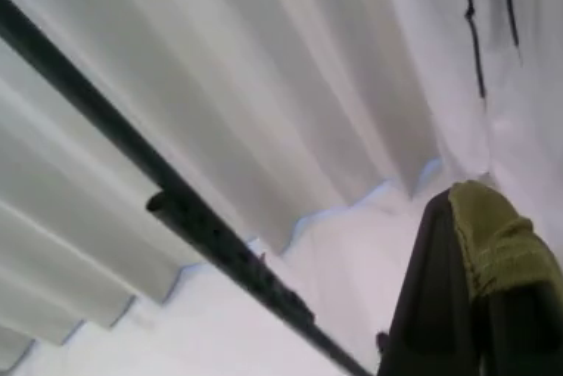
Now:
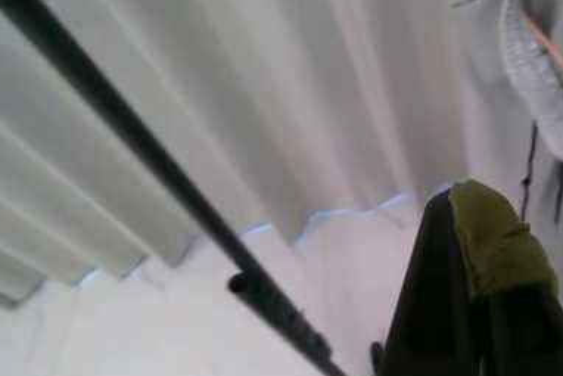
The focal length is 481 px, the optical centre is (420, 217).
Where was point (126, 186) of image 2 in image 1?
[95, 218]
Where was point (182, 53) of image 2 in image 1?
[119, 51]
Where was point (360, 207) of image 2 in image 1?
[345, 202]
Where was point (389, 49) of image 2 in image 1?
[335, 11]
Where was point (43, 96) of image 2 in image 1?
out of view
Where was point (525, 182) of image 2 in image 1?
[468, 14]
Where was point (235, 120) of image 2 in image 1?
[192, 121]
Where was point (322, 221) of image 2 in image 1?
[310, 226]
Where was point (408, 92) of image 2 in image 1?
[367, 58]
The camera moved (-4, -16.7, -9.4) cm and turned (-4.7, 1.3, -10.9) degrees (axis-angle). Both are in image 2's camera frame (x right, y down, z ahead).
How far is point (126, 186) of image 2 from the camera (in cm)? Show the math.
Match in image 1: (95, 218)
Lens distortion: small
With the camera's turn undone = (95, 218) rotated by (4.7, -1.3, 10.9) degrees = (86, 114)
Disparity in y = 114 − 186 = -72 px
Pixels from centre = 114 − 217 = -103 px
Depth = (focal length × move down − pixels from centre × move ahead) / disparity = (481 × (-16.7) − (-103) × (-9.4)) / (-72) = (-8032.7 − 968.2) / (-72) = -9000.9 / (-72) = 125.0 cm
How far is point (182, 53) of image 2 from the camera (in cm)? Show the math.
Match in image 1: (119, 51)
Lens distortion: small
With the camera's turn undone = (119, 51) rotated by (4.7, -1.3, 10.9) degrees = (135, -56)
Disparity in y = -56 − 53 = -109 px
Pixels from centre = -56 − 217 = -273 px
Depth = (focal length × move down − pixels from centre × move ahead) / disparity = (481 × (-16.7) − (-273) × (-9.4)) / (-109) = (-8032.7 − 2566.2) / (-109) = -10598.9 / (-109) = 97.2 cm
